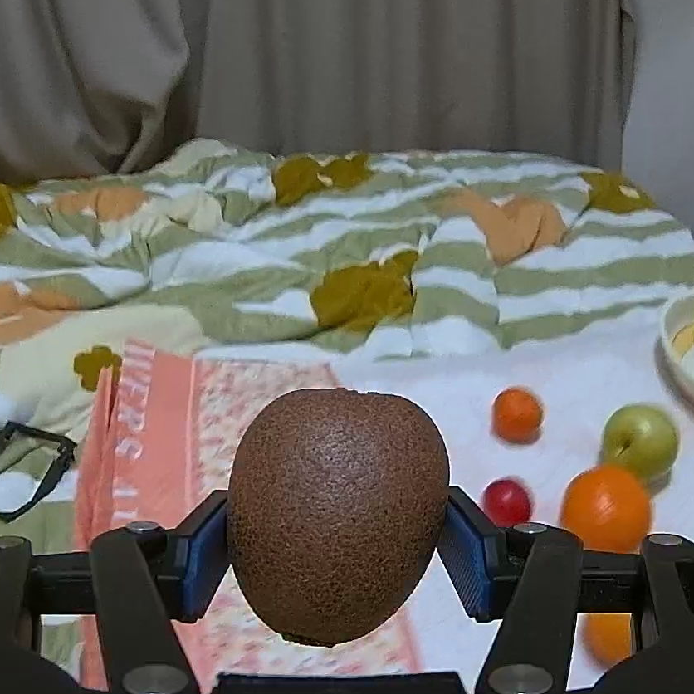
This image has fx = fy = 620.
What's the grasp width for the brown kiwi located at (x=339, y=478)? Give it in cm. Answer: 4.7 cm
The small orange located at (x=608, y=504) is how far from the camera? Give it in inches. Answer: 12.8 in
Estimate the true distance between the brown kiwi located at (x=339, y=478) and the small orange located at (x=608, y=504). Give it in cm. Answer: 25.9 cm
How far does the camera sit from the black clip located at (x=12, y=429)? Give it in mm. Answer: 694 mm
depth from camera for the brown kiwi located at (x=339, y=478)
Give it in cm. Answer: 12.6 cm
